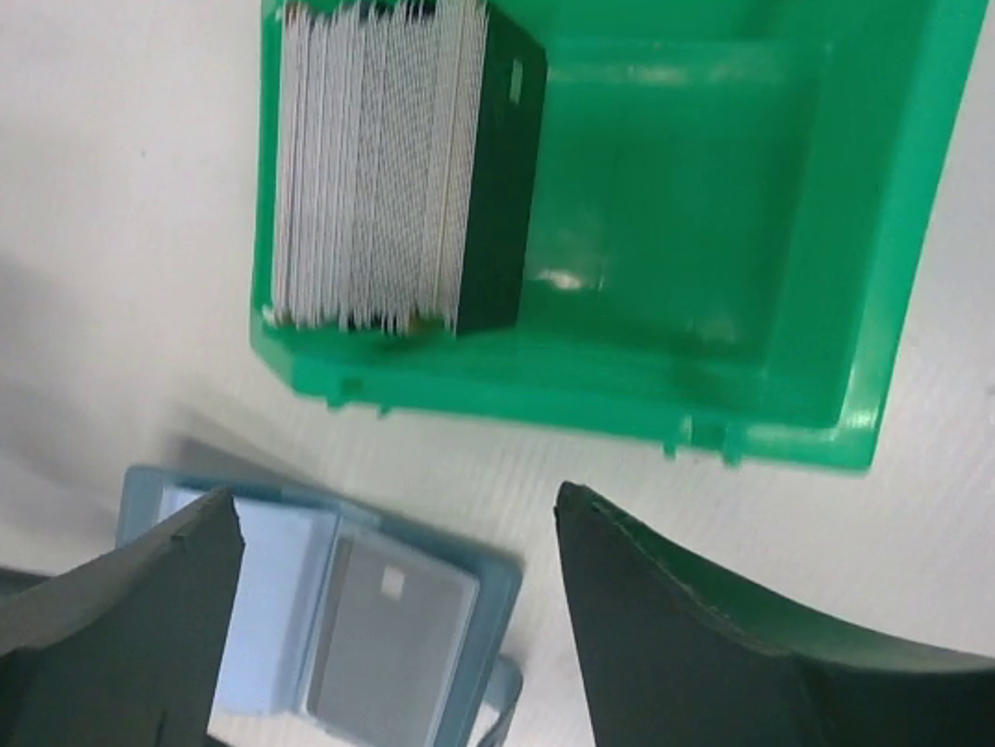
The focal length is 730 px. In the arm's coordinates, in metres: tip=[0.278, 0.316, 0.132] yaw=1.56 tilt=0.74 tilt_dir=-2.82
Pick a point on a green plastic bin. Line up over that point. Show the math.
Green plastic bin: at (751, 113)
Going straight down, the gripper lands at: (498, 405)
Offset right in the image ≈ 0.076 m
Offset up in the image ≈ 0.095 m
Image right, in the arm's axes = (cos(yaw), sin(yaw)) = (cos(1.56), sin(1.56)) = (0.011, 1.000)
Image up, in the arm's axes = (-sin(yaw), cos(yaw)) = (-1.000, 0.011)
Move = offset right × image right + offset up × image up = 0.076 × (0.011, 1.000) + 0.095 × (-1.000, 0.011) = (-0.094, 0.077) m
Goal = tip + move = (0.278, 0.316) + (-0.094, 0.077) = (0.184, 0.393) m
Length of the move = √((-0.094)² + 0.077²) = 0.122 m
Lined up already (within 0.02 m)? 0.122 ≥ 0.02, so no
